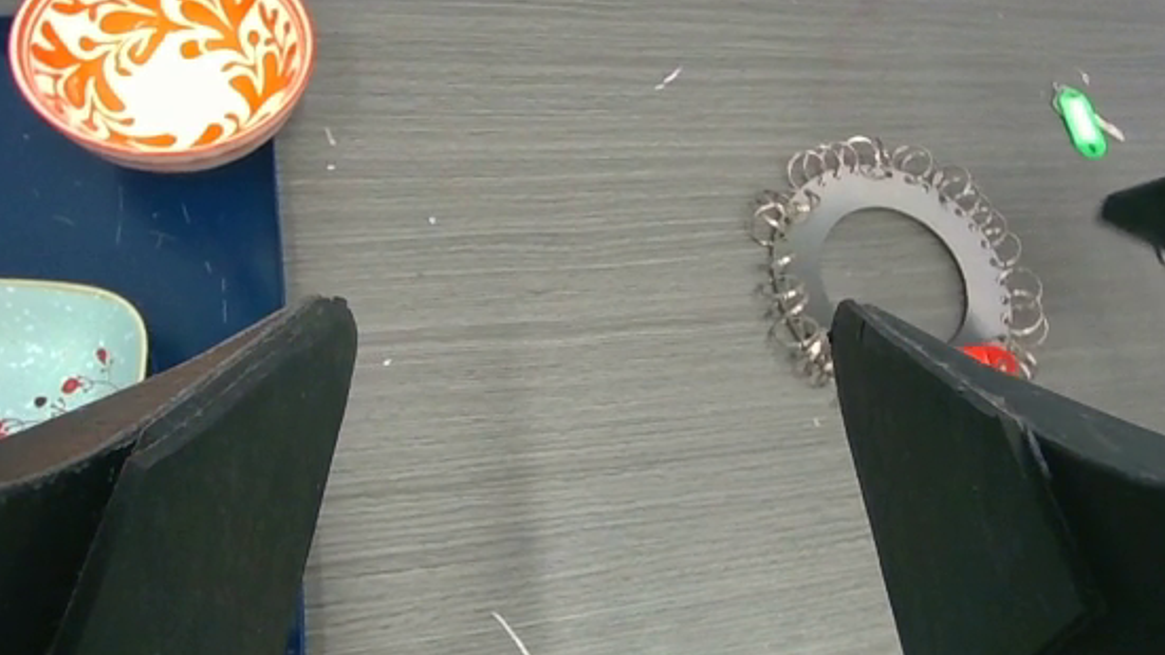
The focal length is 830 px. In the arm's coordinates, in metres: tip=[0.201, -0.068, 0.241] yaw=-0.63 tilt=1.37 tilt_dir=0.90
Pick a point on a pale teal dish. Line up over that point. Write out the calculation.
Pale teal dish: at (24, 349)
Going straight down, the gripper lands at: (481, 510)
Error right in the picture ≈ -0.179 m
Error up in the picture ≈ 0.049 m
Picture right, in the arm's axes = (cos(yaw), sin(yaw)) = (cos(-0.63), sin(-0.63)) = (0.808, -0.589)
Picture up, in the arm's axes = (-sin(yaw), cos(yaw)) = (0.589, 0.808)
Move = error right × picture right + error up × picture up = -0.179 × (0.808, -0.589) + 0.049 × (0.589, 0.808) = (-0.116, 0.145) m
Target = tip + move = (0.201, -0.068) + (-0.116, 0.145) = (0.085, 0.077) m
Distance to move = √((-0.116)² + 0.145²) = 0.186 m
Lined up already (within 0.02 m)? 0.186 ≥ 0.02, so no
